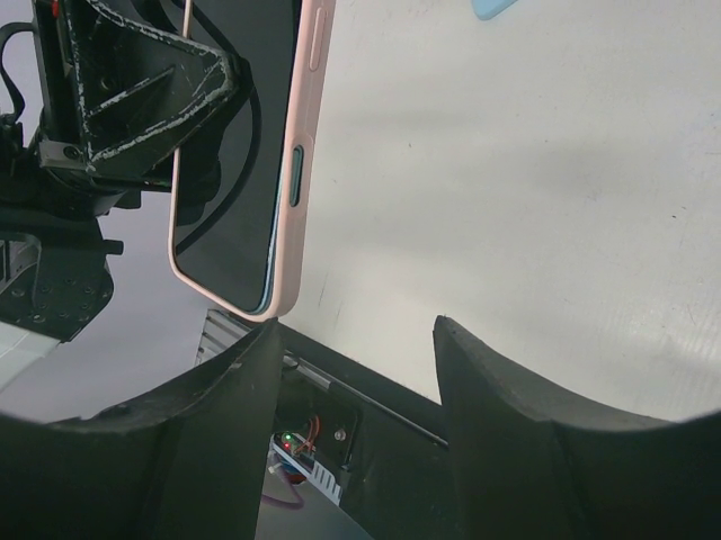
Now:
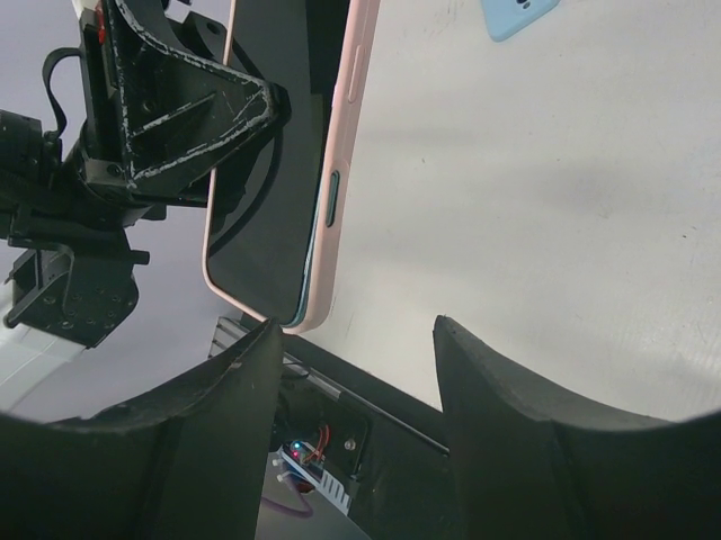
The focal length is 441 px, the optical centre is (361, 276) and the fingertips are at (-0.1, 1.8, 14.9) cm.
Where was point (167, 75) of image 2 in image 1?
[126, 51]
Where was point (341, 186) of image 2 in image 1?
[306, 162]
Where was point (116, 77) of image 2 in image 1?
[71, 52]
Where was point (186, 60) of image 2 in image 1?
[142, 31]
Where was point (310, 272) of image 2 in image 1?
[274, 255]
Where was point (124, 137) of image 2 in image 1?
[81, 117]
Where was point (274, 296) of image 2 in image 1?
[236, 282]
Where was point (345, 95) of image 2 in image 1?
[306, 62]
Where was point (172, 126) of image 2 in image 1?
[132, 104]
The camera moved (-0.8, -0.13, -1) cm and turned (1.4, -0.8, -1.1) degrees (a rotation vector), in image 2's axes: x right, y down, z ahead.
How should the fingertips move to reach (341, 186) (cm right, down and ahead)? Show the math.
Match in image 1: (306, 162)
Lens distortion: small
With the camera's turn undone = (306, 162) rotated by (-1.4, 0.8, 1.1) degrees = (315, 173)
Parallax in x = 315 − 341 = -26 px
Pixels from centre = 315 − 361 = -46 px
Depth = (focal length × move right − pixels from centre × move ahead) / parallax = (441 × (-0.8) − (-46) × (-1)) / (-26) = (-352.8 − 46) / (-26) = -398.8 / (-26) = 15.3 cm
Right of the camera = (x − centre x) × depth / focal length = (341 − 361) × 15.3 / 441 = -0.7 cm
Down from the camera = (y − centre y) × depth / focal length = (186 − 276) × 15.3 / 441 = -3.1 cm
From the fingertips = (right, down, depth) − fingertips = (-0.7, -3.1, 15.3) − (-0.1, 1.8, 14.9) = (-0.6, -4.9, 0.4) cm
Would closing now pinch that exact spot? no
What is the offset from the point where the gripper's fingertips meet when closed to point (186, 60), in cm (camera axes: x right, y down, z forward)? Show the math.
Match in image 1: (142, 31)
Lens distortion: small
With the camera's turn undone = (142, 31) rotated by (-1.4, 0.8, 1.1) degrees = (157, 42)
Parallax in x = 157 − 186 = -29 px
Pixels from centre = 157 − 361 = -204 px
Depth = (focal length × move right − pixels from centre × move ahead) / parallax = (441 × (-0.8) − (-204) × (-1)) / (-29) = (-352.8 − 204) / (-29) = -556.8 / (-29) = 19.2 cm
Right of the camera = (x − centre x) × depth / focal length = (186 − 361) × 19.2 / 441 = -7.6 cm
Down from the camera = (y − centre y) × depth / focal length = (60 − 276) × 19.2 / 441 = -9.4 cm
From the fingertips = (right, down, depth) − fingertips = (-7.6, -9.4, 19.2) − (-0.1, 1.8, 14.9) = (-7.5, -11.2, 4.3) cm
Would closing now pinch that exact spot? no
